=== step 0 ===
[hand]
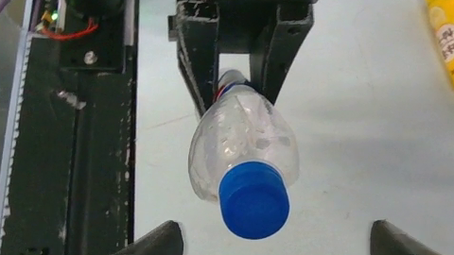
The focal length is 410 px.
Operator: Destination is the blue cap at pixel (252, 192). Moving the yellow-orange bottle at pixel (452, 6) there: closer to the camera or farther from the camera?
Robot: closer
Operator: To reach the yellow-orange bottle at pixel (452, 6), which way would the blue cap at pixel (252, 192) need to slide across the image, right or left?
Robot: right
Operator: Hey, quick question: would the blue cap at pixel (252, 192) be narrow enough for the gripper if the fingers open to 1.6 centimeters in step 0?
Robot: no
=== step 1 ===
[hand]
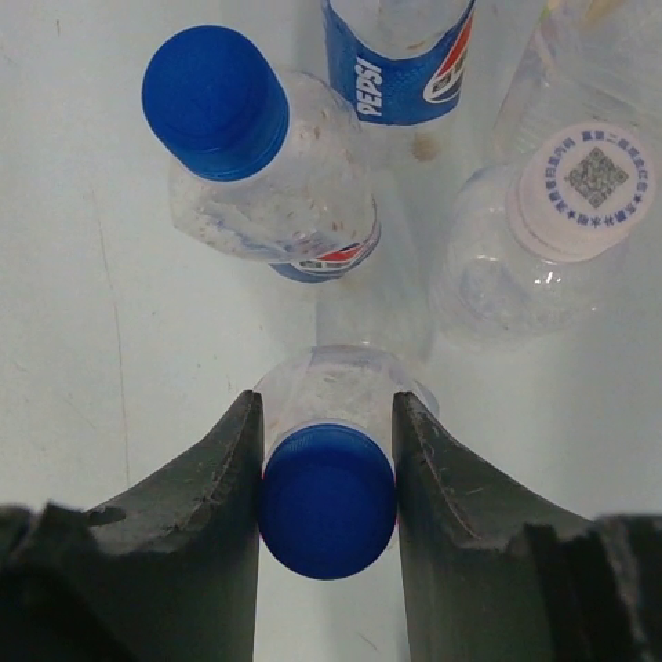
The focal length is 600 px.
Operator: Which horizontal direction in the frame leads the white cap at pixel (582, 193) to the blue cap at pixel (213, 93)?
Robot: left
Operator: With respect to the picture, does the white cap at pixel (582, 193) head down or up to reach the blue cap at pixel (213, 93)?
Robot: up
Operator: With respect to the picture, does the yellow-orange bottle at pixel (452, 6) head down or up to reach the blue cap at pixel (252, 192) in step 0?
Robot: down
